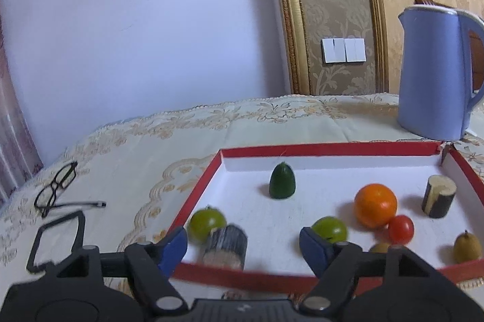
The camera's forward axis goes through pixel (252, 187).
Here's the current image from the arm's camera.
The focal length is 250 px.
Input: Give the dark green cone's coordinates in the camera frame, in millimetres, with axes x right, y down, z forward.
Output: (42, 11, 267)
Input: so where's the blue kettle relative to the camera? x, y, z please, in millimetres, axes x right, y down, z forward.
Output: (322, -159, 285)
